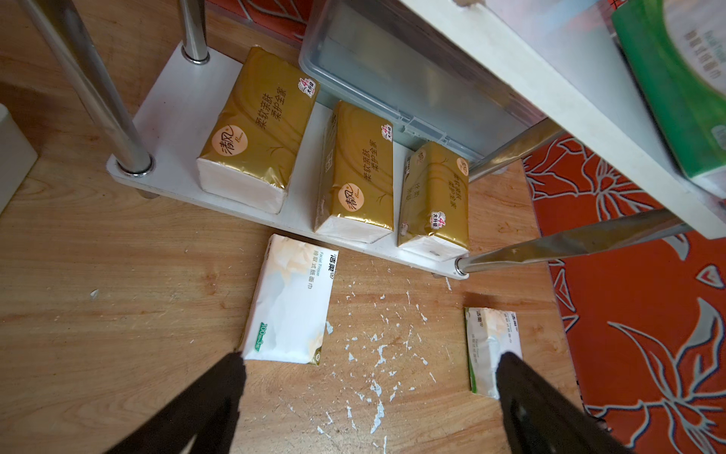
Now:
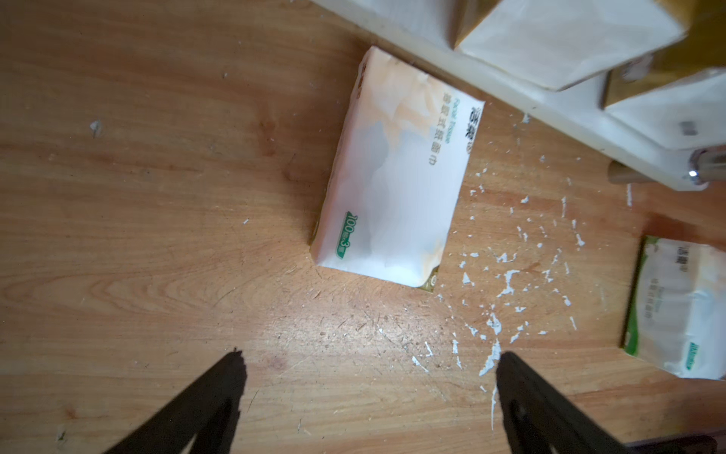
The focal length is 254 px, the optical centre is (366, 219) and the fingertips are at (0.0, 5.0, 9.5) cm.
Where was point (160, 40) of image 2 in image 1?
[146, 237]
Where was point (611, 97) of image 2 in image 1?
[399, 242]
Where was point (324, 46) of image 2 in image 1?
[249, 227]
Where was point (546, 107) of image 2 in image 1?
[368, 250]
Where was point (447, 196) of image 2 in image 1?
[319, 304]
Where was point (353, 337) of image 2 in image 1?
[270, 418]
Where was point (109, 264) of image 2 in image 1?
[82, 391]
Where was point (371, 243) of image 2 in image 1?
[276, 339]
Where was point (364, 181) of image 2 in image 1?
[270, 303]
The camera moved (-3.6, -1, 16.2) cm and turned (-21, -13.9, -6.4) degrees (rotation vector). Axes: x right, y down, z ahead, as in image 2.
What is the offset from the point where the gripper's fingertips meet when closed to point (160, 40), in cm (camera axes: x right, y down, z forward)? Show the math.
In image 1: (146, 237)
Lens distortion: small, but non-square pixels can throw off triangulation
Depth by eye ≈ 17.1 cm
Right of the camera ≈ -14.0 cm
Down from the camera ≈ -11.3 cm
Offset = (right, down, depth) - fingertips = (-14.0, -11.3, 17.1) - (0.0, 5.0, 9.5) = (-14.0, -16.3, 7.6) cm
Between the fingers? no
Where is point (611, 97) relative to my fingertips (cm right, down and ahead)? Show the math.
In image 1: (399, 242)
Lens distortion: small
Corrected for the turn = (399, 242) rotated by (21, 13.9, 6.4) degrees = (470, 153)
Disparity in x = 470 - 611 = -141 px
Pixels from centre = 470 - 366 = 104 px
Depth = (focal length · move right - pixels from centre · move ahead) / disparity = (254 · (-3.6) - 104 · 16.2) / (-141) = (-914.4 - 1684.8) / (-141) = -2599.2 / (-141) = 18.4 cm
Right of the camera ≈ 17.8 cm
Down from the camera ≈ -8.3 cm
Offset = (right, down, depth) - fingertips = (17.8, -8.3, 18.4) - (0.0, 5.0, 9.5) = (17.8, -13.3, 8.9) cm
Between the fingers? no
